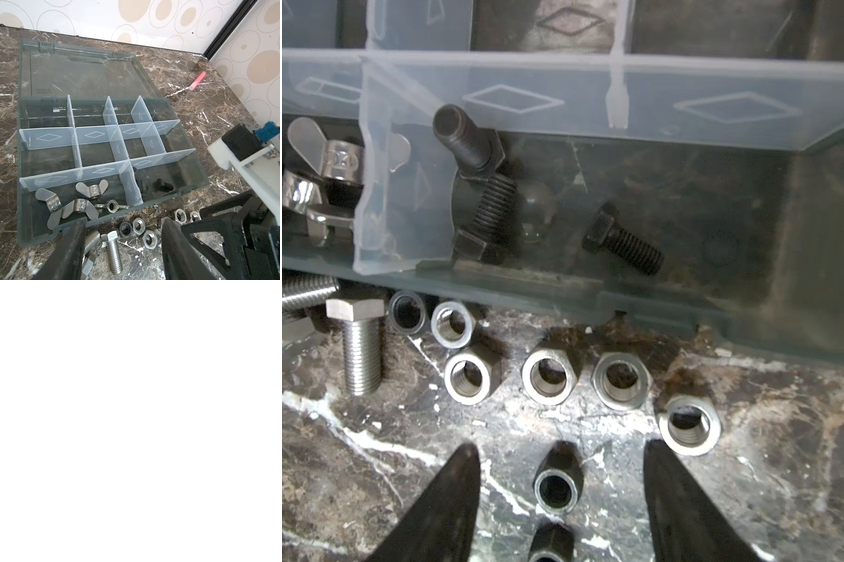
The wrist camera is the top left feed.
| horizontal and vertical fingertip correction for the silver screws at <113, 252> | Left by 11 mm; down by 138 mm |
| camera-to-cells at <94, 155> distance | 290 mm |
| the silver screws at <113, 252> z distance from camera | 215 mm |
| the cells at <94, 155> left-right relation to gripper | Left |
| fingertips → the organizer box at <199, 174> | 252 mm |
